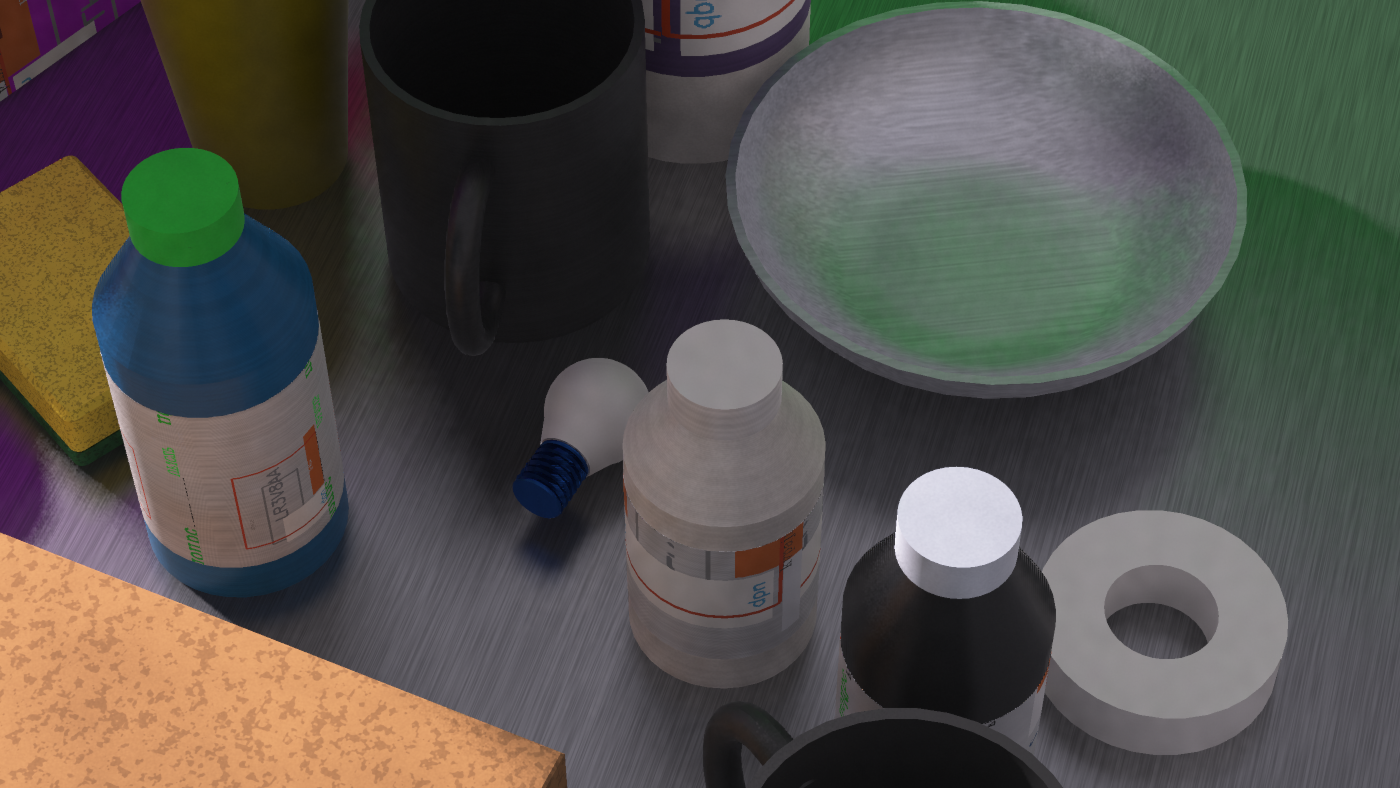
Please tell me the depth of the bulb @ (578, 432) as seen from the camera.
(A) 0.837 m
(B) 4.163 m
(C) 1.429 m
(D) 2.439 m
Answer:
A
Depth of the surface at (424, 207) from the viewer?
(A) 0.854 m
(B) 1.204 m
Answer:
A
At what distance from the camera does the surface at (232, 482) appear?
(A) 1.656 m
(B) 0.179 m
(C) 0.790 m
(D) 0.376 m
Answer:
C
Does the bottle @ (950, 611) appear closer to the camera than the bowl @ (985, 198) in this picture?
(A) Yes
(B) No
Answer:
A
How much is the distance from the bulb @ (578, 432) to the surface at (708, 463)?
(A) 0.098 m
(B) 0.046 m
Answer:
A
Find the depth of the surface at (934, 619).
(A) 1.494 m
(B) 0.697 m
Answer:
B
Could you work out the distance between the surface at (232, 482) and the surface at (638, 380)?
(A) 0.196 m
(B) 0.128 m
Answer:
B
